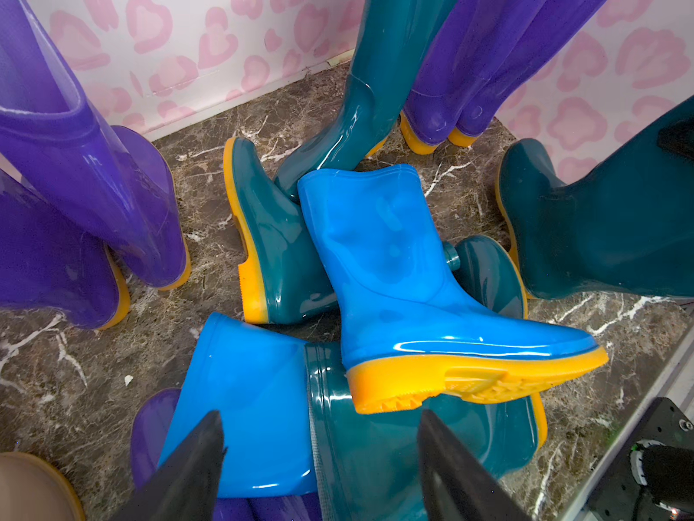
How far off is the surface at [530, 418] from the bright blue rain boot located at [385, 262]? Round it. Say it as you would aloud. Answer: nine inches
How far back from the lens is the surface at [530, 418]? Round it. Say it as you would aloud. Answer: thirteen inches
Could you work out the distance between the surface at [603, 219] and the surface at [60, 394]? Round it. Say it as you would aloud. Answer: twenty-five inches
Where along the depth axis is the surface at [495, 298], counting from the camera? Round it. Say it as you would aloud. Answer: fourteen inches
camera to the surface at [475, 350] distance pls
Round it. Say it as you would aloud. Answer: ten inches
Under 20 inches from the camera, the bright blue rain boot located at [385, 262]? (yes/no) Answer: yes
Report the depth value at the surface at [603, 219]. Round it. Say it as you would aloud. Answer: fourteen inches
